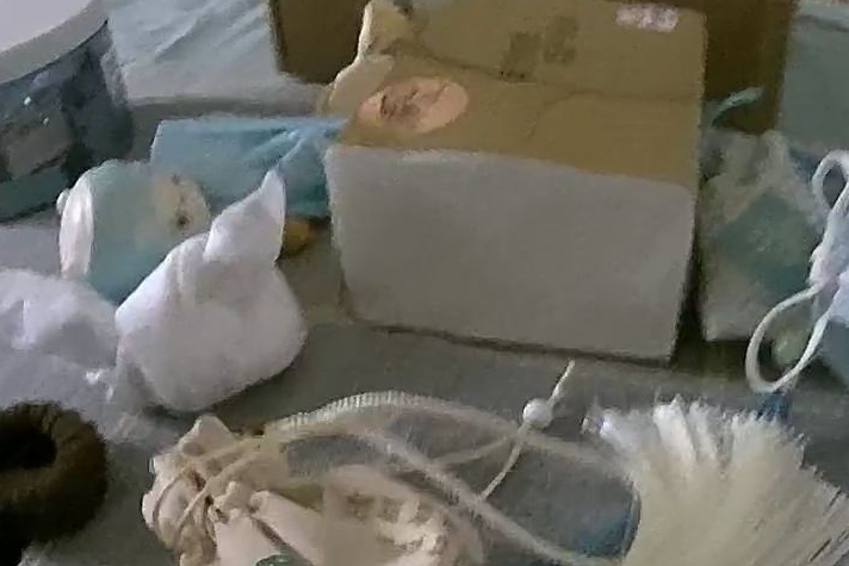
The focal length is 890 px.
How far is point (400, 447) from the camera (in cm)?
21.0
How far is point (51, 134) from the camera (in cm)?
30.3
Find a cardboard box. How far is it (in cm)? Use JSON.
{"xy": [513, 156], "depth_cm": 21.0}
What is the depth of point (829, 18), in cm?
43.2
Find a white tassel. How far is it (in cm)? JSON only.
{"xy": [738, 522], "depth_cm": 19.3}
